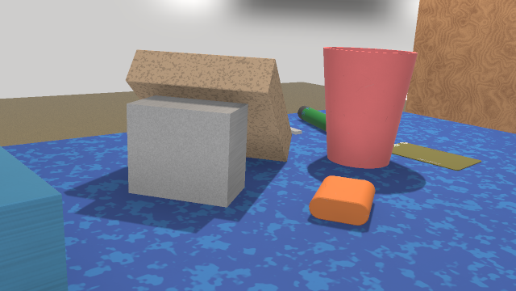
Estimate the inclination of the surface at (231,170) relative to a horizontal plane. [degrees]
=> 90 deg.
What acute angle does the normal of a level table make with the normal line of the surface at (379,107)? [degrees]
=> 83 deg.
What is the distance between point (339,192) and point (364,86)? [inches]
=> 4.7 inches.
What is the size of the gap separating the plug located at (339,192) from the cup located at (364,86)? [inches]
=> 2.3 inches.
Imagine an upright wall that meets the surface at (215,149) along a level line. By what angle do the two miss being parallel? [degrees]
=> 0 deg.
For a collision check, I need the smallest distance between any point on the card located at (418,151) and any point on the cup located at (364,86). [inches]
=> 0.7 inches.
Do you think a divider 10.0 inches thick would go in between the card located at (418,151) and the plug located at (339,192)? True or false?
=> False.
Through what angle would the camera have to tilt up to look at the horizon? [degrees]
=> 15 deg.
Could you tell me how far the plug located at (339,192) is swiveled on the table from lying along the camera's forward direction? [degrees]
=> 18 deg.
